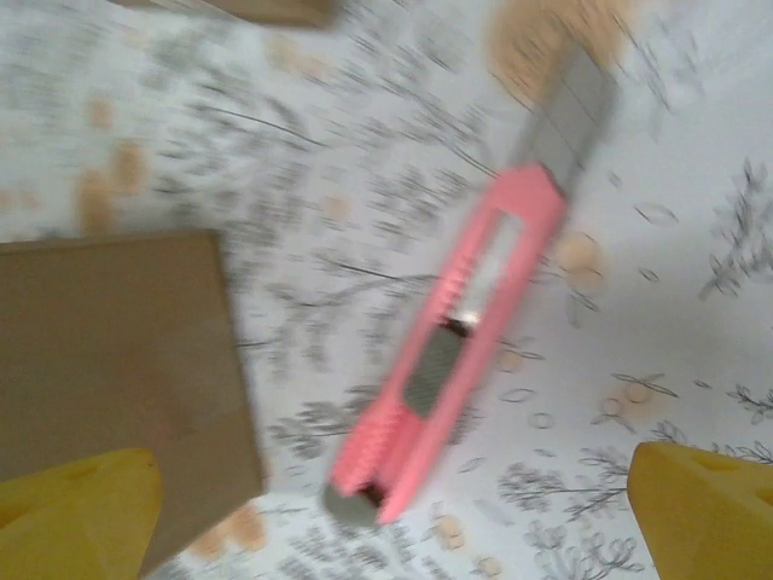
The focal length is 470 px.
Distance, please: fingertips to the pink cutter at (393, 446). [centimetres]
Close to 8.9cm.
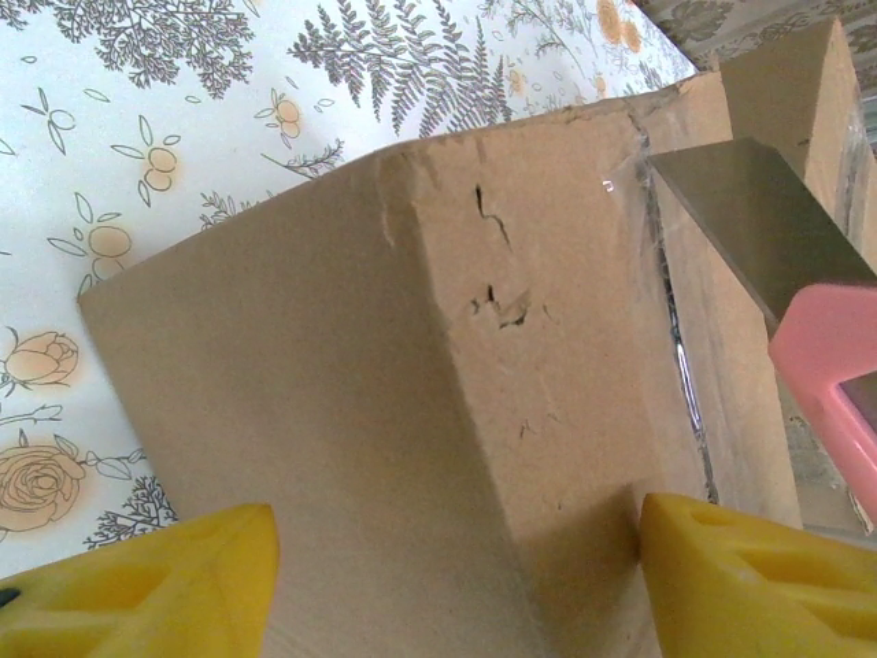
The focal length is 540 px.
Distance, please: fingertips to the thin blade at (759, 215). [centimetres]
Close to 7.6cm.
